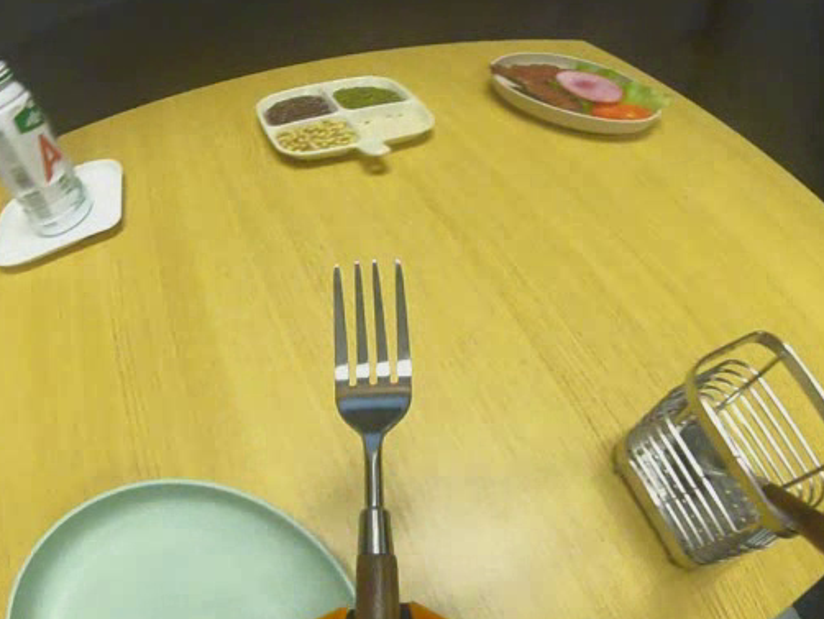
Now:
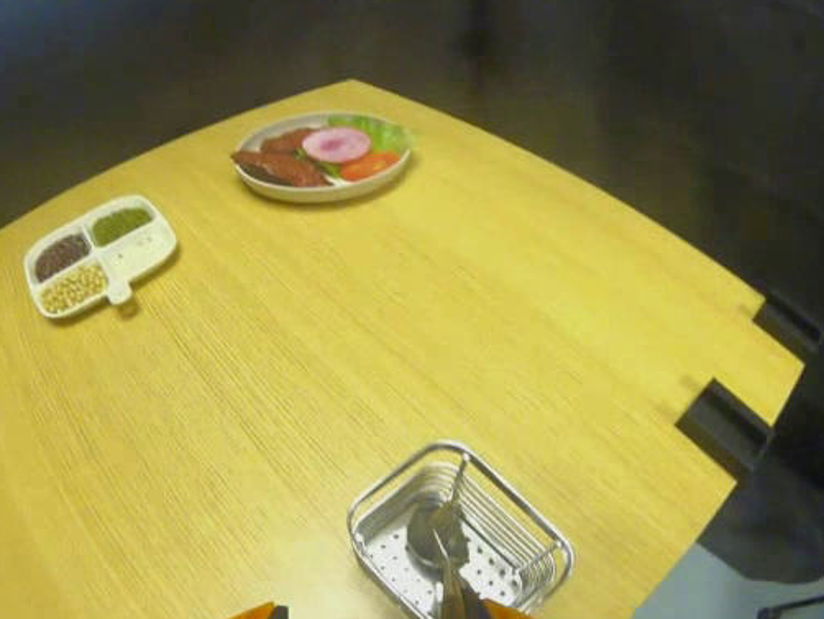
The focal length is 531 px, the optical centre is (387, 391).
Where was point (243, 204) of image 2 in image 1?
[496, 111]
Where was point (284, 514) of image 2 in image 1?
[539, 391]
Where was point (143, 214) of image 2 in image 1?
[393, 94]
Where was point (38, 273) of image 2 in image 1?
[273, 118]
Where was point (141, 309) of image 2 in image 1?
[391, 170]
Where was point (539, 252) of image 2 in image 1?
[768, 227]
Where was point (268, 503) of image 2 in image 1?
[523, 376]
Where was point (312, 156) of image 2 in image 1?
[566, 89]
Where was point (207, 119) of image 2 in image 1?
[452, 37]
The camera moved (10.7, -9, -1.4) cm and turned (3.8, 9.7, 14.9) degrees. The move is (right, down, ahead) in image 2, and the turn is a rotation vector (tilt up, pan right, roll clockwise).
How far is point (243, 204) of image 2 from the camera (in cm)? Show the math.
Same point in image 1: (496, 111)
Lens distortion: too large to triangulate
Depth ≈ 54.3 cm
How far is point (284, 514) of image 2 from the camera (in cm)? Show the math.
Same point in image 1: (539, 391)
Lens distortion: too large to triangulate
Depth ≈ 33.8 cm
